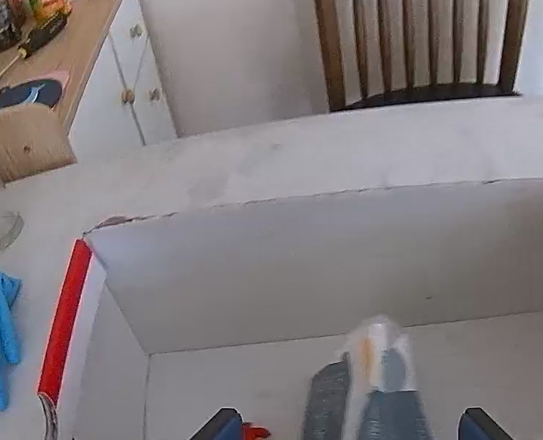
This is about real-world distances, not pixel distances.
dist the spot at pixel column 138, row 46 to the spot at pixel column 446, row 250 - 82.7cm
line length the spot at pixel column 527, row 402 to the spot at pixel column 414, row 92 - 95.2cm
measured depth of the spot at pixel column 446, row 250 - 28.2cm
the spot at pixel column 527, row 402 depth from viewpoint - 27.5cm
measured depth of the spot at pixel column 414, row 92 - 113.2cm
